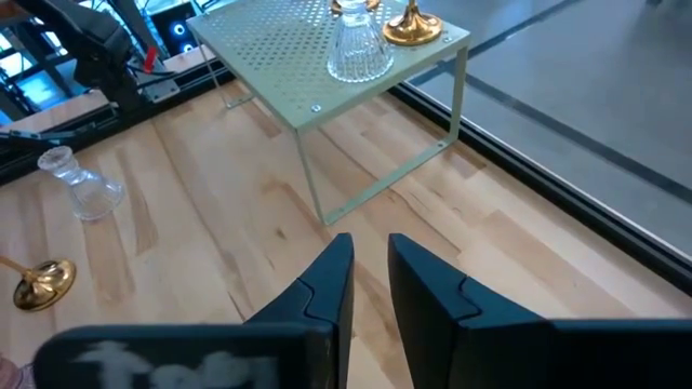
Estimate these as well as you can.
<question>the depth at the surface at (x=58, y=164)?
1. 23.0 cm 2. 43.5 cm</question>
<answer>2</answer>
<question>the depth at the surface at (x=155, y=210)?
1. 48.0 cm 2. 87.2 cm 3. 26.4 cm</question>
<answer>1</answer>
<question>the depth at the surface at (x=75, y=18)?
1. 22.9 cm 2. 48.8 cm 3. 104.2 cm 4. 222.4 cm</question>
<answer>2</answer>
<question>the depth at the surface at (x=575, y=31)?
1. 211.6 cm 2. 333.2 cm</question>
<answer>1</answer>
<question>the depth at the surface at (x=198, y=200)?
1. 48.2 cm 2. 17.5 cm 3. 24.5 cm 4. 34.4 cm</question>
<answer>1</answer>
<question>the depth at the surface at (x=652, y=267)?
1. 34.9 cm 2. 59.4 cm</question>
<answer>1</answer>
